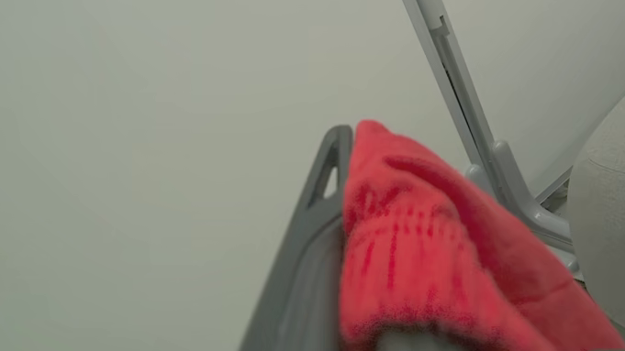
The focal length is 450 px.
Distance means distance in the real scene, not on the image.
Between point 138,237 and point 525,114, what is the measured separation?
0.686 m

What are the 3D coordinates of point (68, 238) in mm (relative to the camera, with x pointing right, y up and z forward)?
(-260, -66, 528)

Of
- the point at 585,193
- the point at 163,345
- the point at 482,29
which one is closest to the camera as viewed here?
the point at 585,193

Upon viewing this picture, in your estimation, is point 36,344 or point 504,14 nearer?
point 36,344

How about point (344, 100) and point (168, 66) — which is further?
point (344, 100)

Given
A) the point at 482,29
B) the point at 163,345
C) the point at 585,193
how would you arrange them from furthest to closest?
1. the point at 482,29
2. the point at 163,345
3. the point at 585,193

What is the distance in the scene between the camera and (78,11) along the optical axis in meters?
0.485

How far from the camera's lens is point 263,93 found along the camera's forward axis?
59.0 cm

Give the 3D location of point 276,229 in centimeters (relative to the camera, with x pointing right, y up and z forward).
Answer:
(-4.5, -7.0, 62.9)

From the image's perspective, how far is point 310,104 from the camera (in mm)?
620

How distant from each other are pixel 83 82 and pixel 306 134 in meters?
0.272

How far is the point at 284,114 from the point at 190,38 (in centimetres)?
15.3

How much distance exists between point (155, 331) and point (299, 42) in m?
0.399

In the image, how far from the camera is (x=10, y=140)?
1.595 ft

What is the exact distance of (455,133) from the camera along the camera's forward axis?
2.454 feet

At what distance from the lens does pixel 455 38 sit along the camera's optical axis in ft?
2.342

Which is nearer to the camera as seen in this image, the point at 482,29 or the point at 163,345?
the point at 163,345

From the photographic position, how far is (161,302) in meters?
0.584

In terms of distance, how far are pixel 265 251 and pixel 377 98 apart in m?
0.270

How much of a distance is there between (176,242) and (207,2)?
293 mm

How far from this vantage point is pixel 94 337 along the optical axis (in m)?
0.559

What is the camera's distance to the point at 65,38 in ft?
1.595

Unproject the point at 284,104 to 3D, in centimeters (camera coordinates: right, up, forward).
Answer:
(-3.7, 9.5, 60.4)
